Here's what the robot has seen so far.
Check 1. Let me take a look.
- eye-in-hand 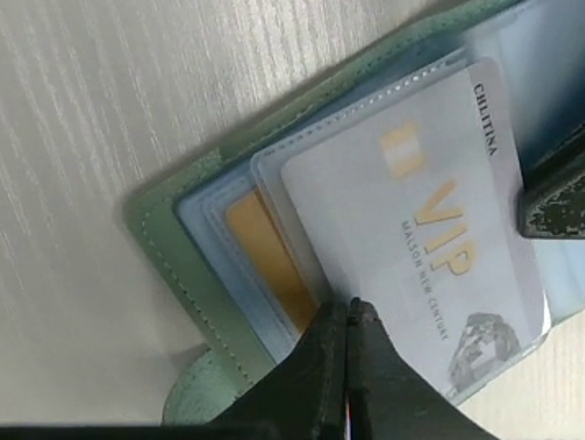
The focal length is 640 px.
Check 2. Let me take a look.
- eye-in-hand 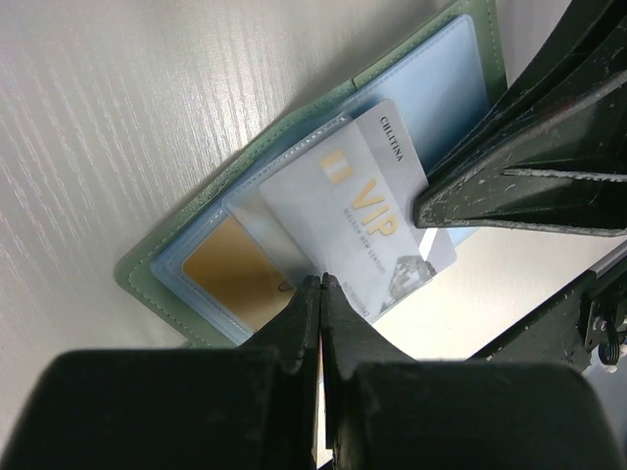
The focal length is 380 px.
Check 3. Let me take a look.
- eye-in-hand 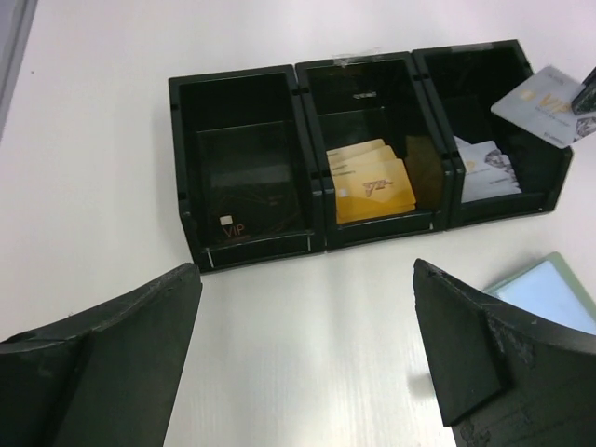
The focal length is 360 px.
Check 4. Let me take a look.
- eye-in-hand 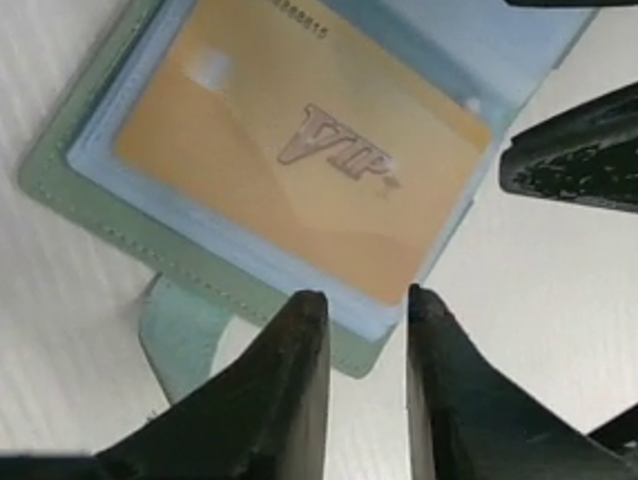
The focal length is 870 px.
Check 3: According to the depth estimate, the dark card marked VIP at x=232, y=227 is three hundred sixty-three millimetres from the camera.
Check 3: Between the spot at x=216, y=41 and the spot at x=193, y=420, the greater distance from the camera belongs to the spot at x=216, y=41.
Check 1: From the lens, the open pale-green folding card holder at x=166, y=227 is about one hundred thirty-seven millimetres away.
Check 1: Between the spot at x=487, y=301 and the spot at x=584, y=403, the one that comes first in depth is the spot at x=487, y=301.
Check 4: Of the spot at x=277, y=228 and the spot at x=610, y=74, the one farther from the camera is the spot at x=610, y=74.
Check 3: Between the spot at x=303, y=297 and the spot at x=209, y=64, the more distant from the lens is the spot at x=209, y=64.
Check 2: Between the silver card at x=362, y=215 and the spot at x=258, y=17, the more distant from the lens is the silver card at x=362, y=215.
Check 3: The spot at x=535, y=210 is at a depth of three hundred sixty-four millimetres.
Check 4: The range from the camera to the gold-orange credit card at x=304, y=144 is two hundred seven millimetres.
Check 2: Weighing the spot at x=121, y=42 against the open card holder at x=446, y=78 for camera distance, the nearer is the spot at x=121, y=42.
